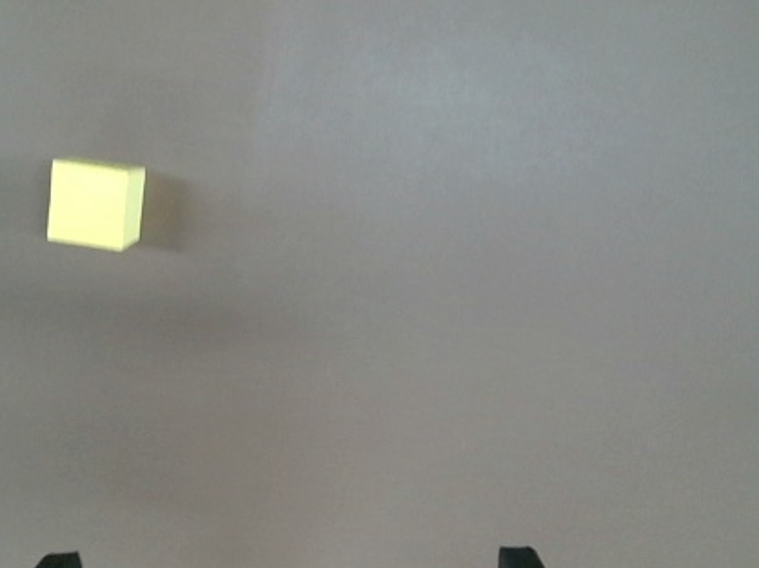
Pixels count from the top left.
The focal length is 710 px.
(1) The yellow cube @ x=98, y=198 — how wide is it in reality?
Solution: roughly 6.9 centimetres
